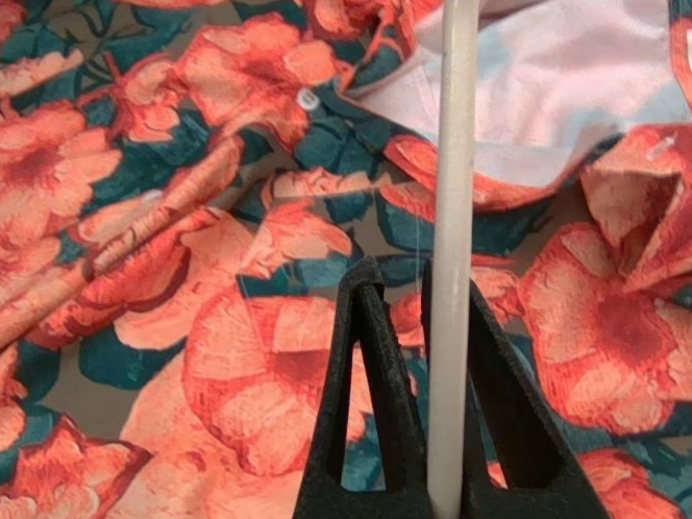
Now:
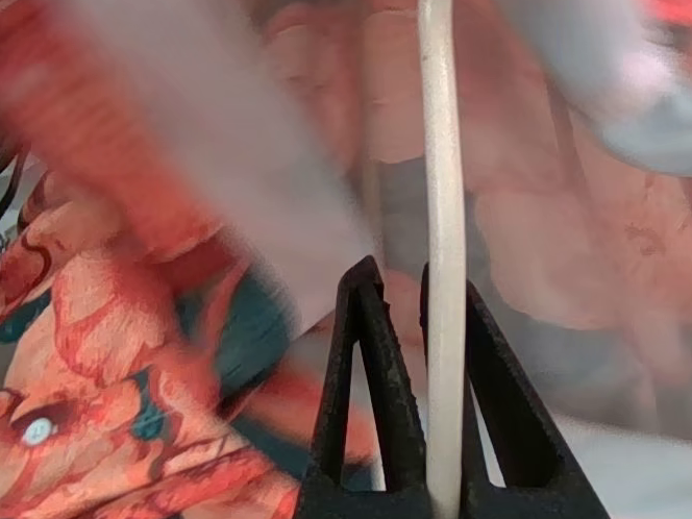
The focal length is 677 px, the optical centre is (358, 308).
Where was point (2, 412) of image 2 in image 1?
out of view
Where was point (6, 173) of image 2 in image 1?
out of view
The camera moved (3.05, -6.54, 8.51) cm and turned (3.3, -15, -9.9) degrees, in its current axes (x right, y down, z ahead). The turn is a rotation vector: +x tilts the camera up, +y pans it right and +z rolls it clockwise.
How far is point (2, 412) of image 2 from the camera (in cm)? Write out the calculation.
Same point in image 1: out of view, so can't triangulate
Depth by eye ≈ 30.6 cm
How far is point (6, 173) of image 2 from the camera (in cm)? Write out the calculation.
Same point in image 1: out of view, so can't triangulate
Depth by eye ≈ 49.8 cm
